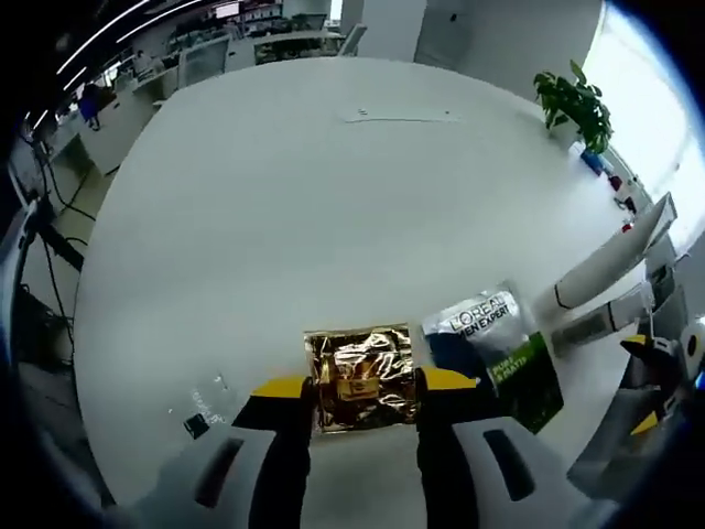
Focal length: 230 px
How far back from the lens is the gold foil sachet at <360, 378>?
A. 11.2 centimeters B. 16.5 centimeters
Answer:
A
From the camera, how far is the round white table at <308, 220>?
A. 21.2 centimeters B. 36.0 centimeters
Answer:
A
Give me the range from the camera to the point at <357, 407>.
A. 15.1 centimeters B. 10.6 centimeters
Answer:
B
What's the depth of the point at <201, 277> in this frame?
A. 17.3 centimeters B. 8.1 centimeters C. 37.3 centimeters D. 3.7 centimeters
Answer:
A
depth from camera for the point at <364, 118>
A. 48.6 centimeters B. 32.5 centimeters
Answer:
B
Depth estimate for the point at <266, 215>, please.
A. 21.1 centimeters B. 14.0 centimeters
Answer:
A
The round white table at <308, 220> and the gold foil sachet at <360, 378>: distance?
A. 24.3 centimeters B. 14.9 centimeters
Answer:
B
